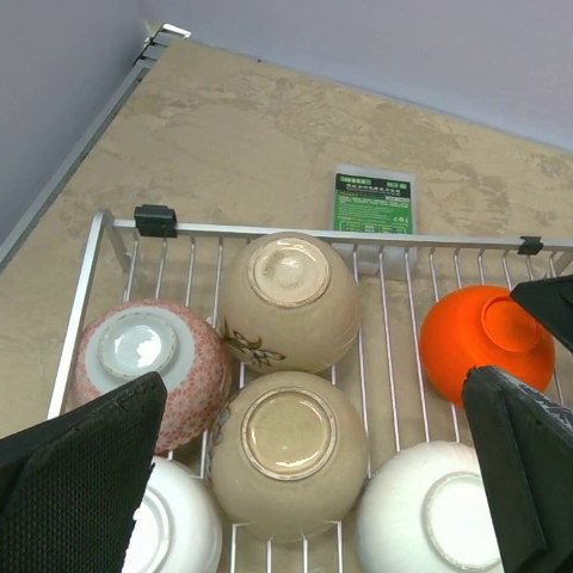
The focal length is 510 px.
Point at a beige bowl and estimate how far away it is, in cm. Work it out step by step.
Position in the image: (288, 289)
Edge pixels: (220, 302), (357, 302)
Apparent span = 357 - 220 = 137 px
True span: about 10.1 cm
Depth = focal length * true span / apparent span = 510 * 10.1 / 137 = 37.6 cm
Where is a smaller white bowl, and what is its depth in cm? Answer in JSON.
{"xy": [176, 543], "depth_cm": 28.9}
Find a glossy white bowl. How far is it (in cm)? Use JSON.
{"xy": [425, 528], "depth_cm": 29.6}
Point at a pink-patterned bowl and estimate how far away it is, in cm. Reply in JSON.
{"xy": [151, 337], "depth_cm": 33.6}
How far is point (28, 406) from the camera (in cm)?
39.9
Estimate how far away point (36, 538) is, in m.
0.083
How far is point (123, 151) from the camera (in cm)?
53.8
